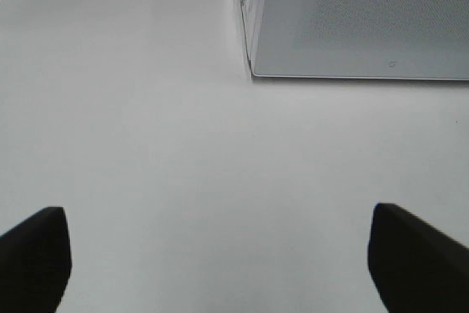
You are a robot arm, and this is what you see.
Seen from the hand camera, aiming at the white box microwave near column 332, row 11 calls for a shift up.
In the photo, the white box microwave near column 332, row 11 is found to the right of the gripper.
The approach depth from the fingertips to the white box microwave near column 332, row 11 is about 36.4 centimetres.
